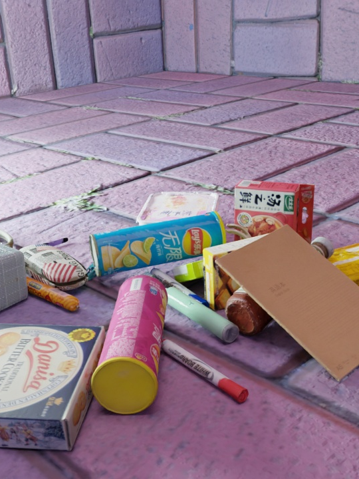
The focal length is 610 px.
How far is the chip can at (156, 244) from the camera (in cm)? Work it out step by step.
Edge pixels: (91, 256), (224, 230)
Real span across the view: about 21.8 cm
Apparent span = sqrt((224 - 91)^2 + (256 - 230)^2) = 136 px
Depth = focal length * real span / apparent span = 610 * 21.8 / 136 = 97.8 cm
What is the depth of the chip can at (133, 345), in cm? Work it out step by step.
Edge pixels: (137, 275), (121, 414)
Real span across the view: about 17.0 cm
Apparent span = sqrt((137 - 121)^2 + (414 - 275)^2) = 140 px
Depth = focal length * real span / apparent span = 610 * 17.0 / 140 = 74.1 cm
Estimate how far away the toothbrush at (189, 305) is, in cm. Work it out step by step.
Edge pixels: (151, 275), (236, 338)
Real span across the view: about 15.0 cm
Apparent span = sqrt((236 - 151)^2 + (338 - 275)^2) = 106 px
Depth = focal length * real span / apparent span = 610 * 15.0 / 106 = 86.3 cm
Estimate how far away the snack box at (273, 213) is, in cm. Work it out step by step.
Edge pixels: (234, 211), (313, 211)
Real span across the view: about 13.4 cm
Apparent span = 313 - 234 = 79 px
Depth = focal length * real span / apparent span = 610 * 13.4 / 79 = 103.5 cm
